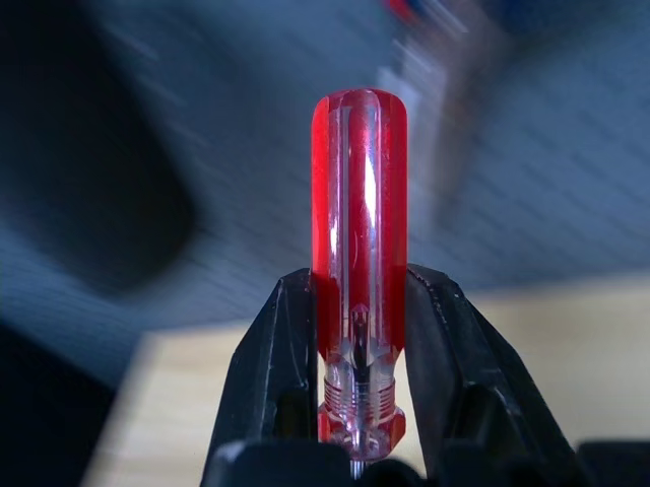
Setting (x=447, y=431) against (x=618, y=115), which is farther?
(x=618, y=115)

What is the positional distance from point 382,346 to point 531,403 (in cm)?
4.0

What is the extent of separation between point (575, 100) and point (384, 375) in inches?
6.09

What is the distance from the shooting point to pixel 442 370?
7.0 cm

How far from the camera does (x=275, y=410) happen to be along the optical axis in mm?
61

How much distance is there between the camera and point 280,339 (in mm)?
72

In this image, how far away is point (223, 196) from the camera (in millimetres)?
233

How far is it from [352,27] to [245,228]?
0.453 feet

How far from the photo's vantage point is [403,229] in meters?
0.102

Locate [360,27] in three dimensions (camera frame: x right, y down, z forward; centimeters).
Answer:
(1.3, -8.3, 15.1)

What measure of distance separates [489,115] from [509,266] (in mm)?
113

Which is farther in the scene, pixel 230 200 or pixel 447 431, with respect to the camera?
pixel 230 200

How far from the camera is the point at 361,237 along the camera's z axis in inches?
3.78

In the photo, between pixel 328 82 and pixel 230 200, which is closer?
pixel 328 82

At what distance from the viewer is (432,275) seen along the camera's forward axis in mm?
96

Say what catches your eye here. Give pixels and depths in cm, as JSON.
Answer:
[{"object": "screwdriver", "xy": [360, 275], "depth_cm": 9.6}]

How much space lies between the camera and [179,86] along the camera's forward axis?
18.3 cm

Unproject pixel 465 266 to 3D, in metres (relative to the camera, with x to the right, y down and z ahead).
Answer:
(0.091, 0.013, 0.261)
